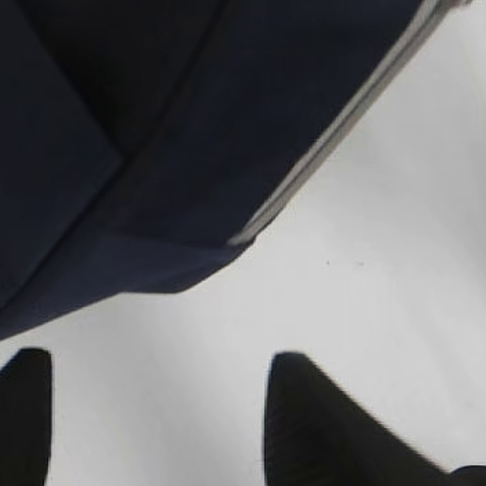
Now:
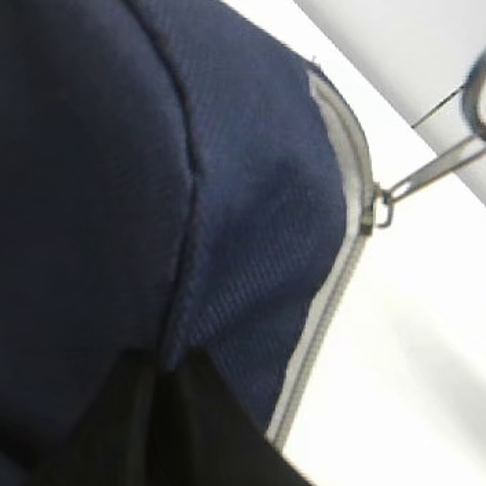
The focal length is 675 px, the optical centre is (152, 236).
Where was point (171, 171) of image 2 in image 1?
out of view
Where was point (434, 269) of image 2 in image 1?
out of view
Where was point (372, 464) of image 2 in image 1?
[417, 280]
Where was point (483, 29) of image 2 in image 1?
out of view
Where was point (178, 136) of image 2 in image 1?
out of view
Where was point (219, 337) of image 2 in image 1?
[279, 5]
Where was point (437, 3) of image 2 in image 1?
out of view
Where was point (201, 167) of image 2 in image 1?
out of view
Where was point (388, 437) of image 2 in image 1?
[441, 263]
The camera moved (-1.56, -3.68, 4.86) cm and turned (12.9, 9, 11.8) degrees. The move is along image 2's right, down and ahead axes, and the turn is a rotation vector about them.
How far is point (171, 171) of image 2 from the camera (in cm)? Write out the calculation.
In image 1: out of view, so can't triangulate
Depth by eye: about 10.9 cm
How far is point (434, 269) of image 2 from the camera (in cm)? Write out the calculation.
In image 1: out of view, so can't triangulate
Depth by eye: about 57.9 cm
